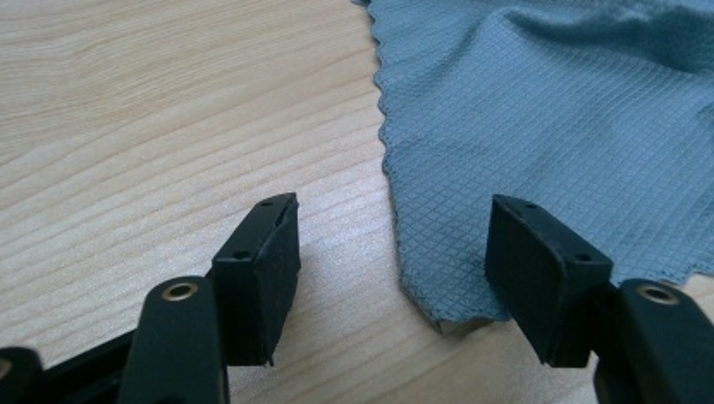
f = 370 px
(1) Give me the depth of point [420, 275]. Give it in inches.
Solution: 4.2
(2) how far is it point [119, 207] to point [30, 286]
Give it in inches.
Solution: 1.2
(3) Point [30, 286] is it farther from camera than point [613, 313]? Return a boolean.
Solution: true
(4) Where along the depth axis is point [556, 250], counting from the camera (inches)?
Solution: 2.7
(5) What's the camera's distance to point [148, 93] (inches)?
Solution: 5.7
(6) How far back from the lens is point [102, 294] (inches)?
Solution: 4.1
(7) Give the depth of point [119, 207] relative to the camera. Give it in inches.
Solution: 4.6
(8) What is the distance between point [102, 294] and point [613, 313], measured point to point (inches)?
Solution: 4.8
